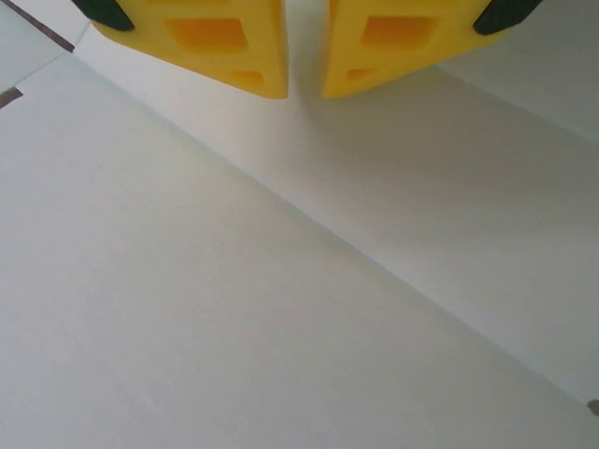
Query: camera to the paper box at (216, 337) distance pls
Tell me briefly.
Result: Looks like 8.9 cm.
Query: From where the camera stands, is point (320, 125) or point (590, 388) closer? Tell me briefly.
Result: It's point (590, 388).
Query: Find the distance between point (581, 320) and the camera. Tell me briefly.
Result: Around 7.9 cm.
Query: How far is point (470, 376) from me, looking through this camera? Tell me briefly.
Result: About 8.0 cm from the camera.
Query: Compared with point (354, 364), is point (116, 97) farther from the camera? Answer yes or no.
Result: yes
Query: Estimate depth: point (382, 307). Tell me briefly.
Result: Estimated at 8.7 cm.
